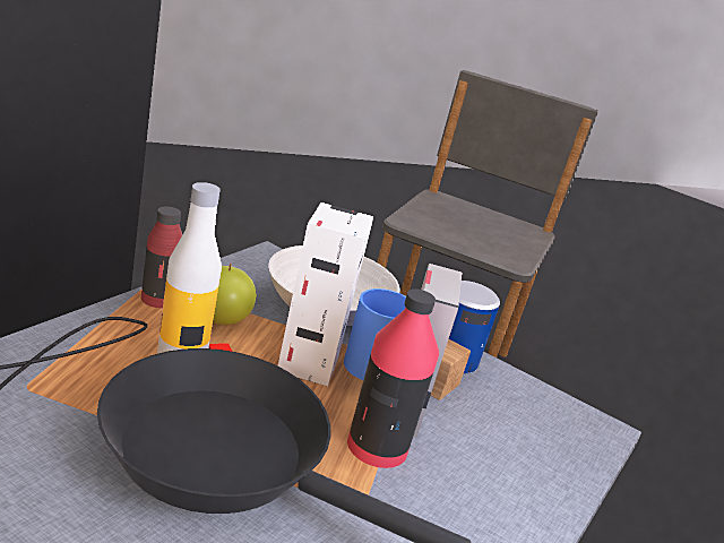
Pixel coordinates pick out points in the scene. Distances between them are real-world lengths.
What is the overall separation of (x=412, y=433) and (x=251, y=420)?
7.08 inches

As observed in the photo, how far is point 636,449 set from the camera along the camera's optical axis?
7.539 feet

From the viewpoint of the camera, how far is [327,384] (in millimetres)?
968

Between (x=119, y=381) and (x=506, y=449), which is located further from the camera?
(x=506, y=449)

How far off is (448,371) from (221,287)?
0.308 m

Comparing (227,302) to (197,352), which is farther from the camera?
(227,302)

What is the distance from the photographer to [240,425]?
2.814 feet

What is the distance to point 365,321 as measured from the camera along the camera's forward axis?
97.2cm

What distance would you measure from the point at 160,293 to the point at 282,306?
180mm

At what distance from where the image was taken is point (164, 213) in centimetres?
99.8

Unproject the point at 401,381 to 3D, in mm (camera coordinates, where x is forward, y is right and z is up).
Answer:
(806, 40, -114)

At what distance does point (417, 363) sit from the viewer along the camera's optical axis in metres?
0.798

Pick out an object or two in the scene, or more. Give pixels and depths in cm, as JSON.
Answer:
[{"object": "bottle", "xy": [160, 255], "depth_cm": 100.8}]

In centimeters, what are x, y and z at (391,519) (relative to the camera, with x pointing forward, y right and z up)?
(70.5, 2.7, -22.4)

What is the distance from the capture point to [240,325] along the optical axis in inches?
41.40

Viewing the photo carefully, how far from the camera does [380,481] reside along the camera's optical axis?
83.6 centimetres

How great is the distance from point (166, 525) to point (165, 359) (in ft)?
0.706
